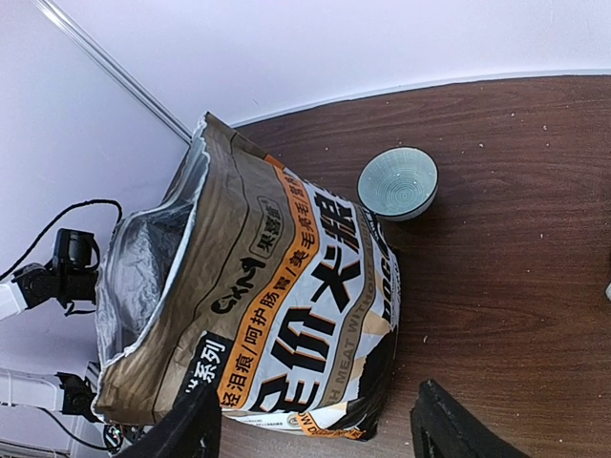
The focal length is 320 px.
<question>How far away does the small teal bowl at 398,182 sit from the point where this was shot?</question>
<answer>44.5 centimetres, roughly.</answer>
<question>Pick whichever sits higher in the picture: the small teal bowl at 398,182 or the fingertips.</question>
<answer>In the picture, the small teal bowl at 398,182 appears higher than the fingertips.</answer>
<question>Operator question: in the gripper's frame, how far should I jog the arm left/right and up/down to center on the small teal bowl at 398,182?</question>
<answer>Shift 12.2 centimetres right and 3.5 centimetres down.</answer>
